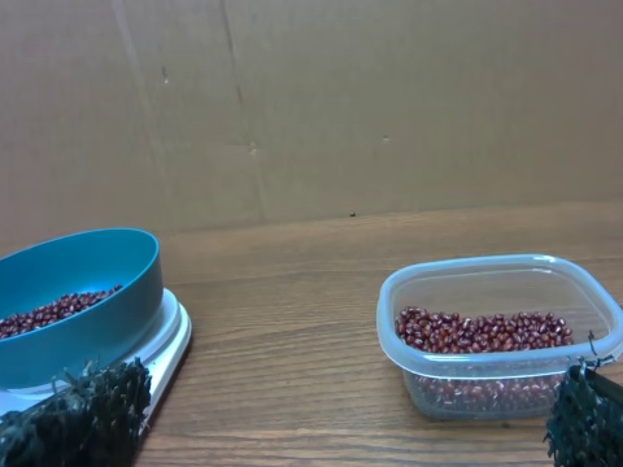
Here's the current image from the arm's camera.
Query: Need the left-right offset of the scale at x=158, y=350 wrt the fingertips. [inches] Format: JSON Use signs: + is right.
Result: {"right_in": -6.7}
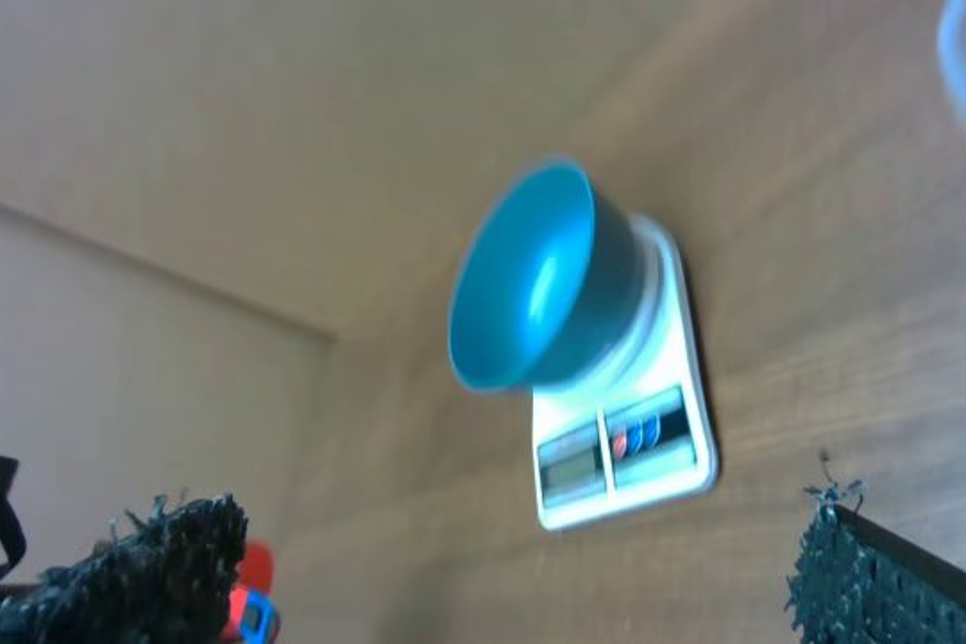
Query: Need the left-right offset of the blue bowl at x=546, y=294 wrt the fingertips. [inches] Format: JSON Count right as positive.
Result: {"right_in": 0.5}
